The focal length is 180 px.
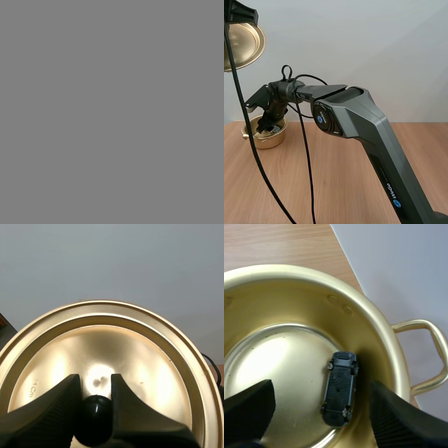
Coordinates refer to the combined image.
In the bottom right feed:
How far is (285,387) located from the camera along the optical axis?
0.560 feet

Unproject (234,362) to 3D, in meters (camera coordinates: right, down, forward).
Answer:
(-0.092, 0.024, 0.166)

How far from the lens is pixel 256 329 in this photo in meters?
0.175

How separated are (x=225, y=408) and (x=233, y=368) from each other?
0.100 meters

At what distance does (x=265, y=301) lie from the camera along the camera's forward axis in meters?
0.155

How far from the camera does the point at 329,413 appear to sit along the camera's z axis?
15.6 centimetres

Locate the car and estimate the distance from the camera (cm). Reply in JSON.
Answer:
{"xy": [341, 387], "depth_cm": 16.1}

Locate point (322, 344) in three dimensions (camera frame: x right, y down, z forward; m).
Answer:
(-0.014, 0.009, 0.192)

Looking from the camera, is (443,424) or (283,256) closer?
(443,424)

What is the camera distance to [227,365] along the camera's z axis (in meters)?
0.161

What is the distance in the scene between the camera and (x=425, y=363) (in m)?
0.174

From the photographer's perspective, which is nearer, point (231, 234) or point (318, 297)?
point (318, 297)

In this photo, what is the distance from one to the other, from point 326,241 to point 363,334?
0.158m

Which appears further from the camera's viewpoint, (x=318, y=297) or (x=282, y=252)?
(x=282, y=252)

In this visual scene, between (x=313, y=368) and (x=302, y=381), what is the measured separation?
16mm

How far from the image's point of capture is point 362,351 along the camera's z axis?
0.544 feet

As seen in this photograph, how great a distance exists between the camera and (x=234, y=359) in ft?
0.543

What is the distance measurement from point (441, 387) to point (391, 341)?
8.3 cm
